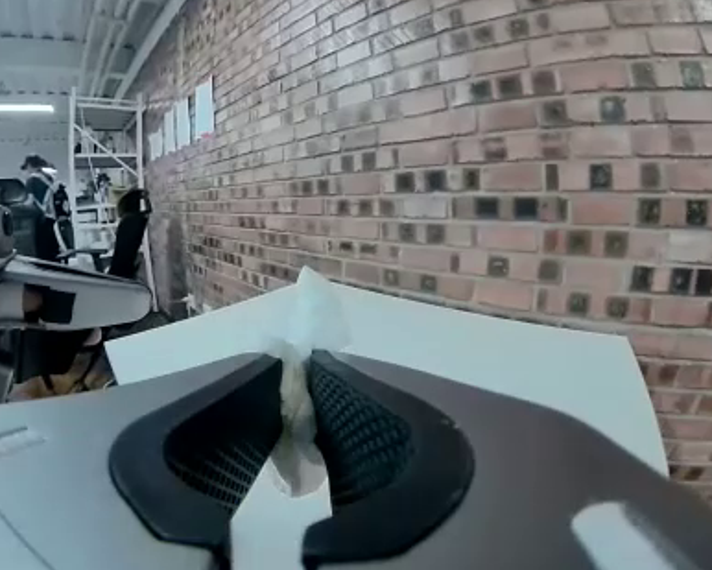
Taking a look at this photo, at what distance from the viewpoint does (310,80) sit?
0.685 m

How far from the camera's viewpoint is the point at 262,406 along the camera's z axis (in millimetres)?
97

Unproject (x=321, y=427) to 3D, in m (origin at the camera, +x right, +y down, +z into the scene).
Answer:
(-0.012, 0.057, 0.109)

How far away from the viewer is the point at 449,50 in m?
0.473

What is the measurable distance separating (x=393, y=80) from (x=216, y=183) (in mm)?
940

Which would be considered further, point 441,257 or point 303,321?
point 441,257

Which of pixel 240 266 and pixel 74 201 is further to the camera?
pixel 74 201

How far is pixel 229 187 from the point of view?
1.057 m

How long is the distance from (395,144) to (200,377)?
26.16 inches

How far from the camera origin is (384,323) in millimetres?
598

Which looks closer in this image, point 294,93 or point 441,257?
point 441,257

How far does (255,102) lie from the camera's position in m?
0.840

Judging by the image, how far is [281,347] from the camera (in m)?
0.109

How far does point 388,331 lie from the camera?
56.7cm

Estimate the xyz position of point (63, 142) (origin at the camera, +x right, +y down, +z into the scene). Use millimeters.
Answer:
(-4450, -1948, 2397)

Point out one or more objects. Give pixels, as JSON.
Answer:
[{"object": "brick wall", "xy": [535, 28]}]

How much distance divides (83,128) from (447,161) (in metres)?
2.803

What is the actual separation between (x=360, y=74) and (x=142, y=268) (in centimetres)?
252.8
